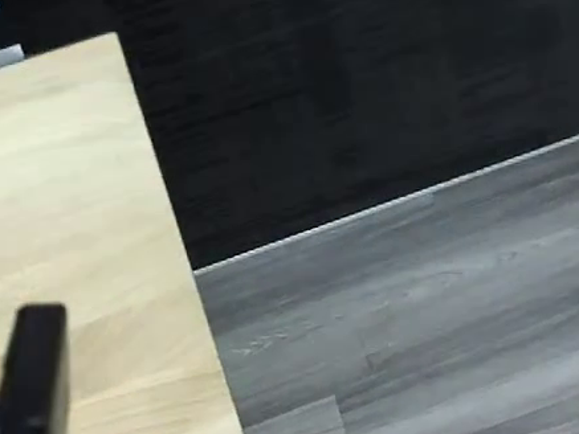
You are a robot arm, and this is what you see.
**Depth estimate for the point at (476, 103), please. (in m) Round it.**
It's 1.62 m away.

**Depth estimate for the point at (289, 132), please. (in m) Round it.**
It's 1.52 m away.

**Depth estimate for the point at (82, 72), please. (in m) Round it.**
It's 0.53 m away.

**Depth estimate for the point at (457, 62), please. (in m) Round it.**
It's 1.60 m away.

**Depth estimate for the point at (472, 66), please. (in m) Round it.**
It's 1.61 m away.

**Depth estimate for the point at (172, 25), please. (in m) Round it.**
It's 1.44 m away.

